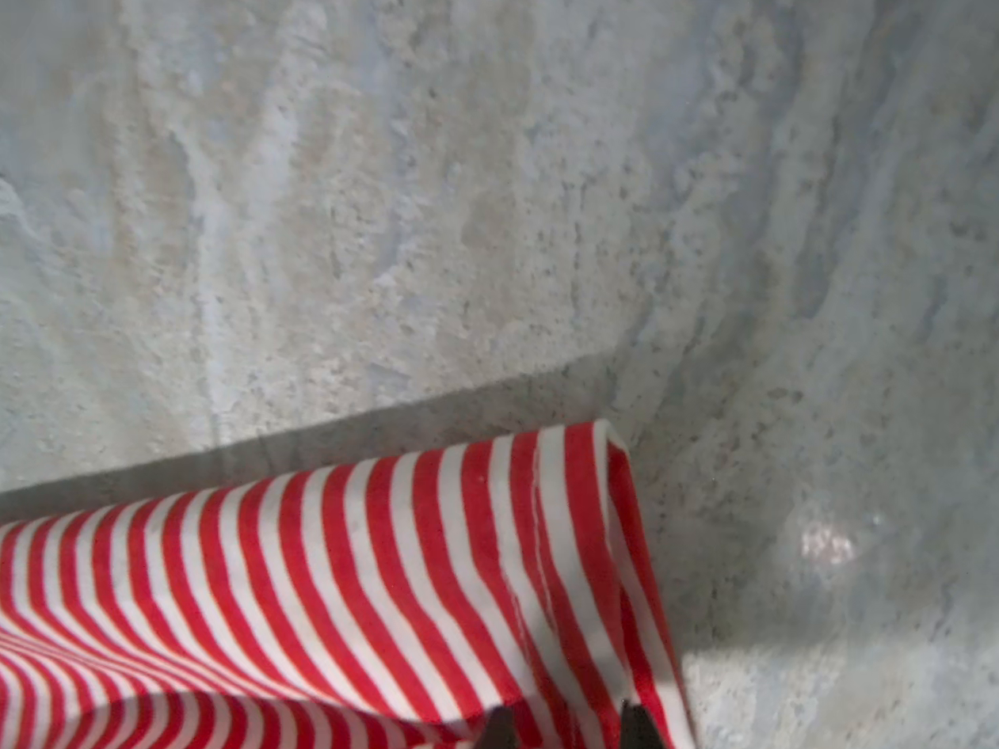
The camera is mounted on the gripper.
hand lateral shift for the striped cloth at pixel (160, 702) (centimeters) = 8.6 left
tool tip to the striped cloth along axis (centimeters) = 1.6
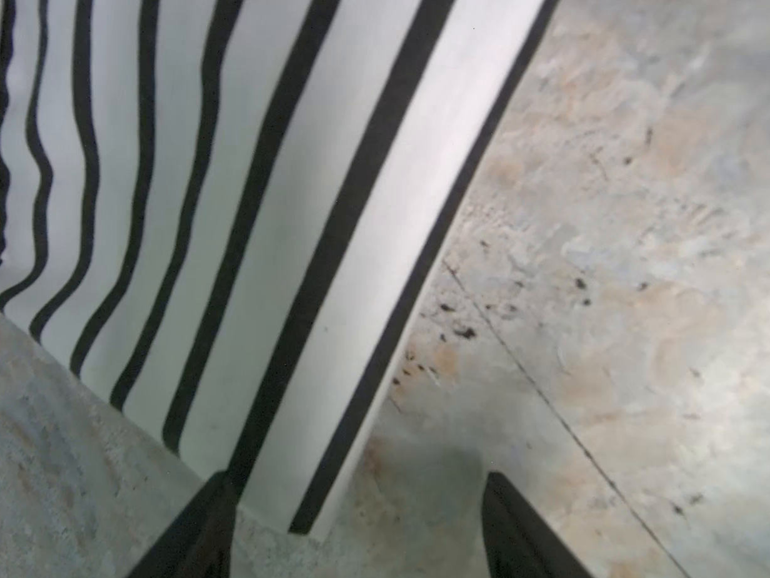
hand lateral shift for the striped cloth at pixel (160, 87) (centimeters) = 5.3 left
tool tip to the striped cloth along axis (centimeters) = 5.5
